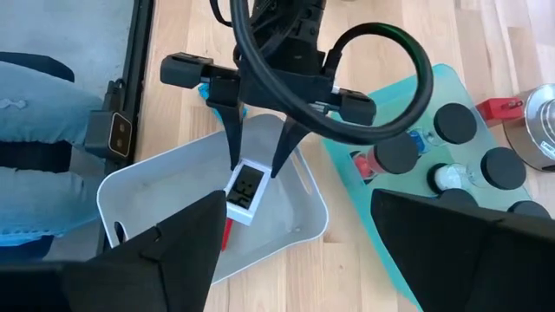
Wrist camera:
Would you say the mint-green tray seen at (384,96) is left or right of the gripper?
Going by the photo, right.

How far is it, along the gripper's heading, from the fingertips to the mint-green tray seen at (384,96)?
0.282 meters in the pointing direction.

